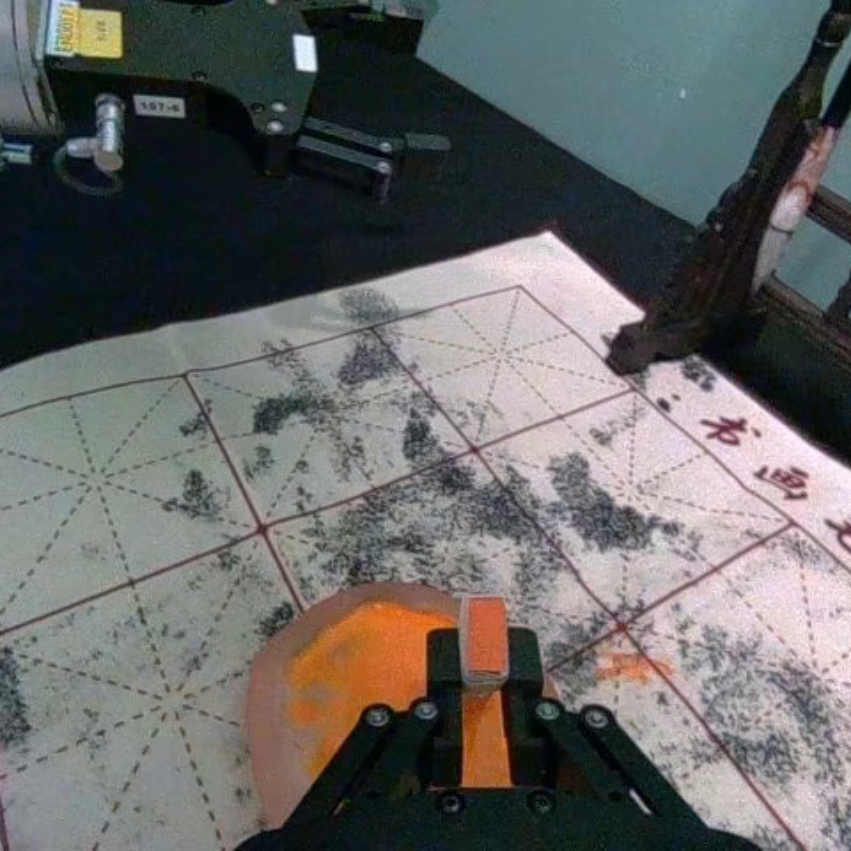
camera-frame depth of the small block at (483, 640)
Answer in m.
0.153 m.

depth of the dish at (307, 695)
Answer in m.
0.213 m.

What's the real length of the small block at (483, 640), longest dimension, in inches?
0.7 in.

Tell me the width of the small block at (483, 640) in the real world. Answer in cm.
1.0 cm.

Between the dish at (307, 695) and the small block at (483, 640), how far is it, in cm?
8.6 cm.

